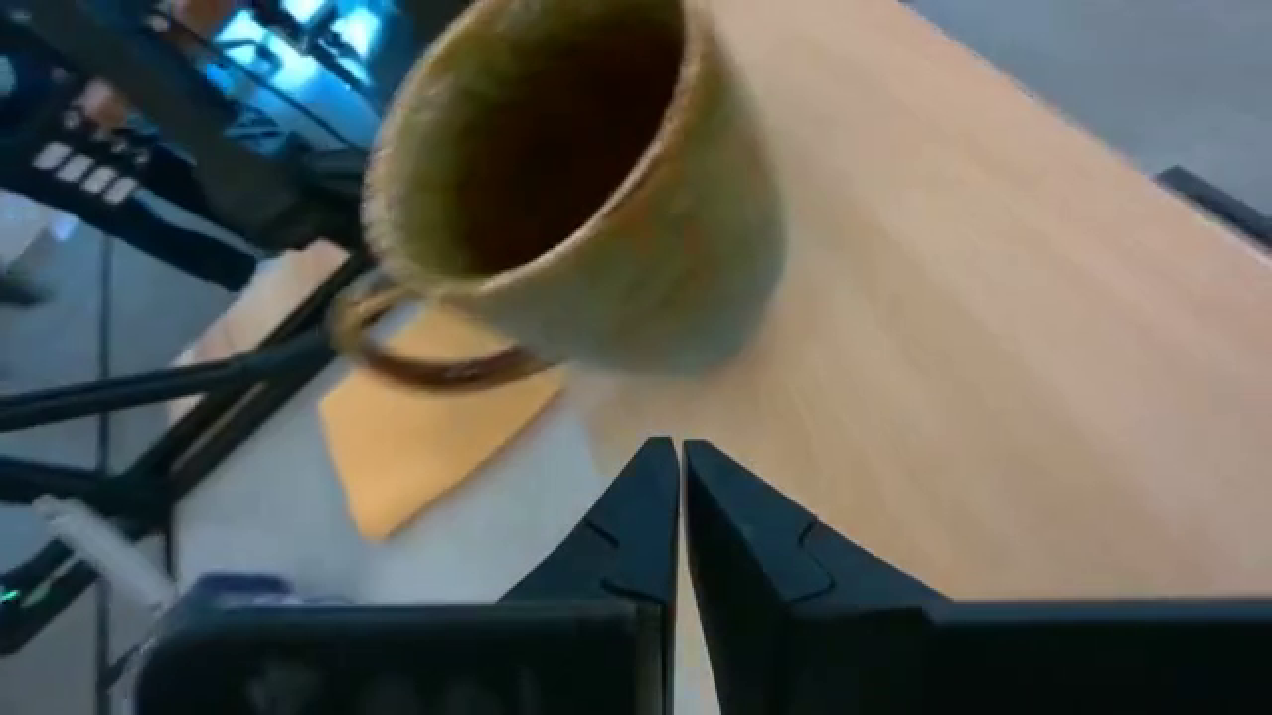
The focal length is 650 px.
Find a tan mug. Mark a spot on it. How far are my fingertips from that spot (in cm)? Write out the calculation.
Where the fingertips would meet: at (698, 467), depth: about 10.9 cm
Tan mug: at (581, 179), depth: about 20.9 cm
Ahead = object depth - fingertip depth = 20.9 - 10.9 = 10.0 cm
Right of the fingertips: about -2.8 cm
Down from the fingertips: about -7.6 cm
Distance = sqrt(ahead^2 + right^2 + down^2) = sqrt(10.0^2 + (-2.8)^2 + (-7.6)^2) = 12.9 cm
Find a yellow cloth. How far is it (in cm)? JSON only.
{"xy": [412, 437], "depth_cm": 47.5}
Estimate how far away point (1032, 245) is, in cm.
19.3
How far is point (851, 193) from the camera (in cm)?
22.8
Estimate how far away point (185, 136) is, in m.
0.416
